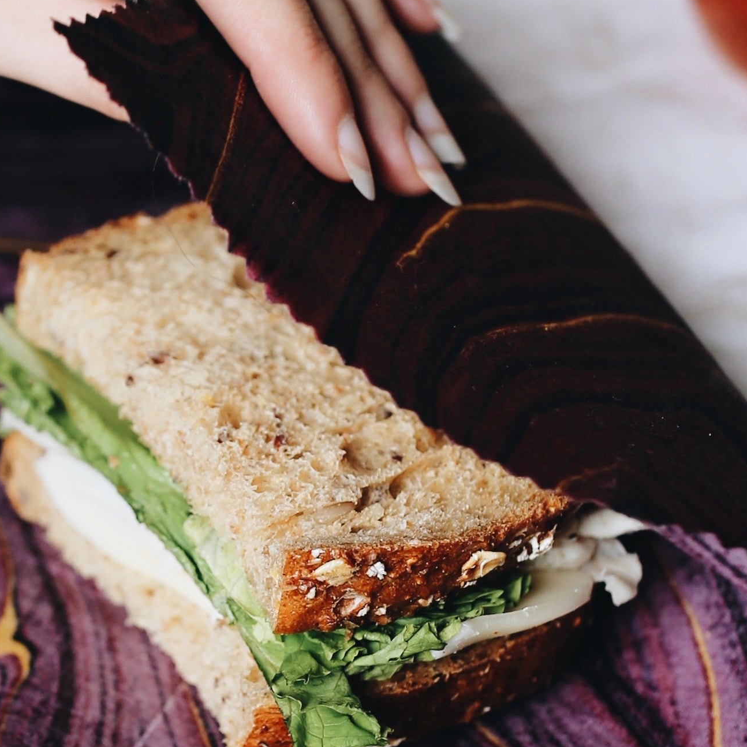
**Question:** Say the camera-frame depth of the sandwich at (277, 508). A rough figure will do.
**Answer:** Approx. 0.39 meters.

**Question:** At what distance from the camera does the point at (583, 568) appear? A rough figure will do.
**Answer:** Approx. 0.40 meters.

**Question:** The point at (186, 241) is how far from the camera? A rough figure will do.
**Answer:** Approx. 0.44 meters.

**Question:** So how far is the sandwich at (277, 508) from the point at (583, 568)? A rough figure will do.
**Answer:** Approx. 0.05 meters.

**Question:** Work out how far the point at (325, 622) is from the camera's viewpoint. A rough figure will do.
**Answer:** Approx. 0.38 meters.

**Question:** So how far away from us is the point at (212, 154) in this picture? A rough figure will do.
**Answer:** Approx. 0.38 meters.

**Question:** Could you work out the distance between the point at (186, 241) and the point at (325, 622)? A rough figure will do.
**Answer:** Approx. 0.09 meters.

